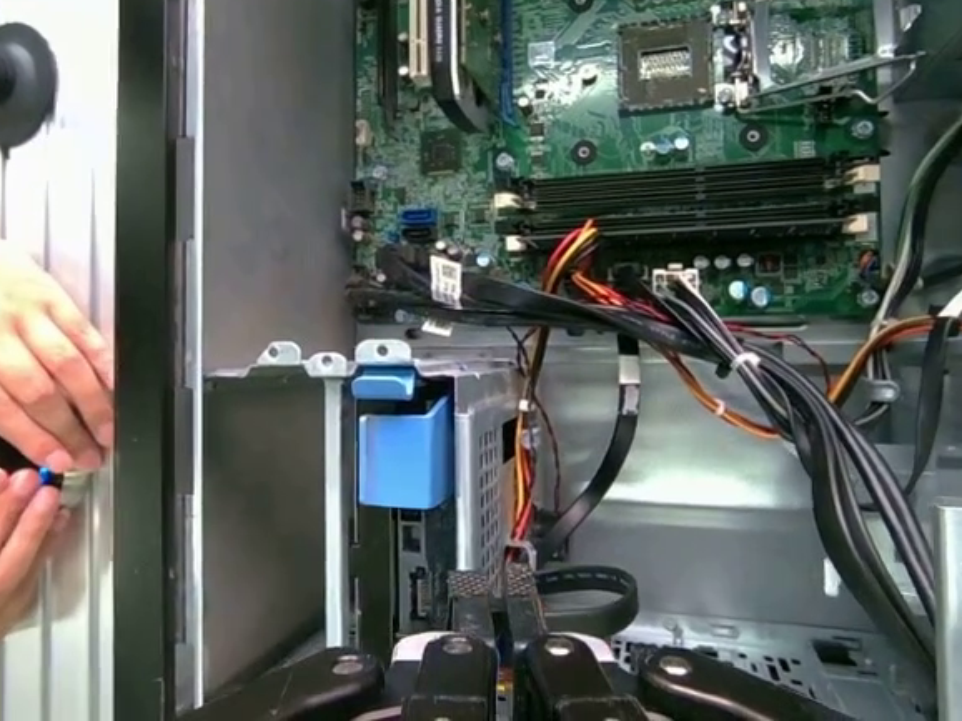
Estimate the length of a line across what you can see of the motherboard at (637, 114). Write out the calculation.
Actual size: about 24.3 cm
Opposite edges: (358, 103), (880, 124)
Size in the image = sqrt((880 - 358)^2 + (124 - 103)^2) = 522 px
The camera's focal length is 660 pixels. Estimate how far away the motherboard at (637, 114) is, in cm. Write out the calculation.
Distance = focal length * actual size / size in the image = 660 * 24.3 / 522 = 30.7 cm
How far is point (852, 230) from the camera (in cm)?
26.1
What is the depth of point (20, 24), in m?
0.440
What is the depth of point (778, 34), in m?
0.287
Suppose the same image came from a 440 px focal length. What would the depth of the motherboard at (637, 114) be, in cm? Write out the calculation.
Distance = focal length * actual size / size in the image = 440 * 24.3 / 522 = 20.5 cm
